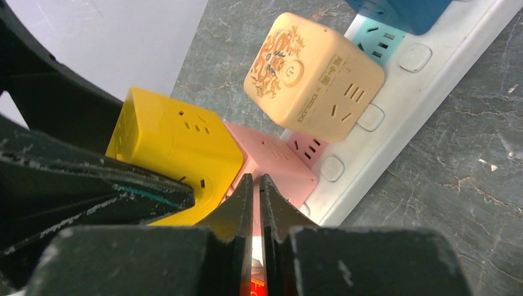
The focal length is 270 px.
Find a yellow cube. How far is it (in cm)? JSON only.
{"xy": [171, 139], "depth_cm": 12.9}
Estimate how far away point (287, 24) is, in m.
0.151
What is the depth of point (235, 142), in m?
0.163
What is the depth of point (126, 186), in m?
0.119
